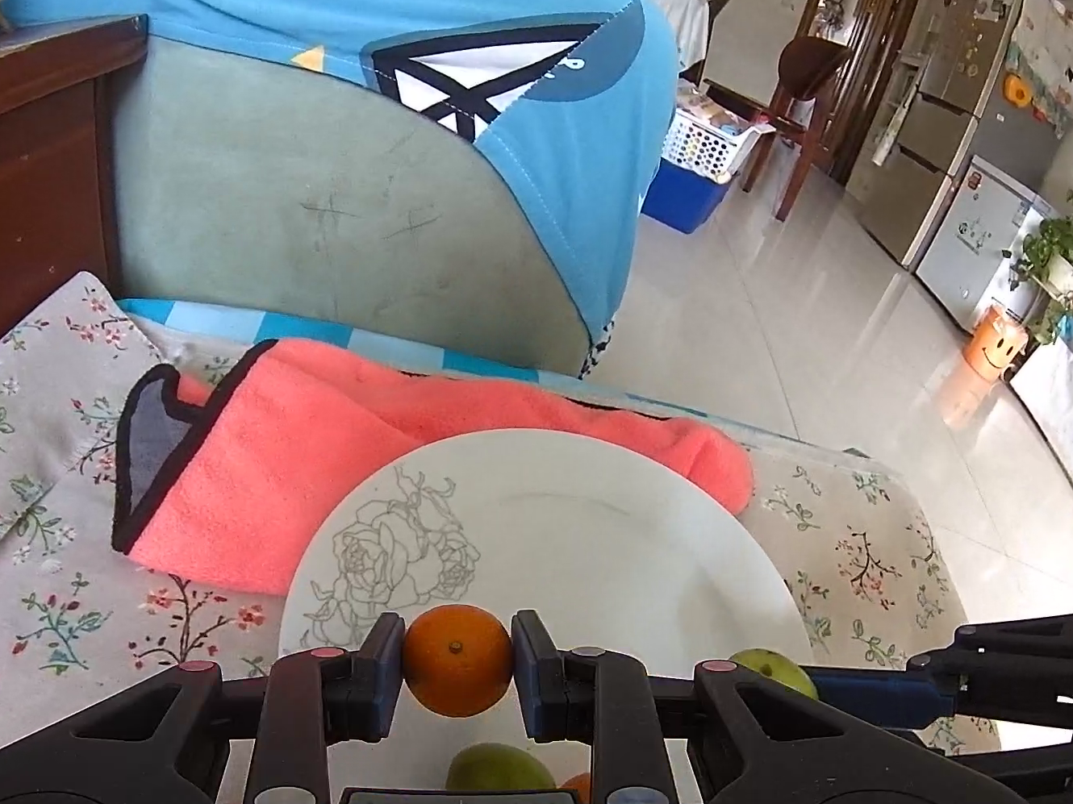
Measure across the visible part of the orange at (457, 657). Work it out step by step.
Physical size ≈ 2.8 cm
Opposite edges: (457, 605), (457, 717)
Apparent size = 717 − 605 = 112 px
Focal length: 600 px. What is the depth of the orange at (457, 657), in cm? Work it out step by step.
Depth = focal length × physical size / apparent size = 600 × 2.8 / 112 = 15.0 cm
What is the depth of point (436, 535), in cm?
22.6
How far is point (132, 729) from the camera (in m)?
0.07
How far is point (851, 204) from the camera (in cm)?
282.6
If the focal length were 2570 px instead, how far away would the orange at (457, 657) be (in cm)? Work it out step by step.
Depth = focal length × physical size / apparent size = 2570 × 2.8 / 112 = 64.2 cm
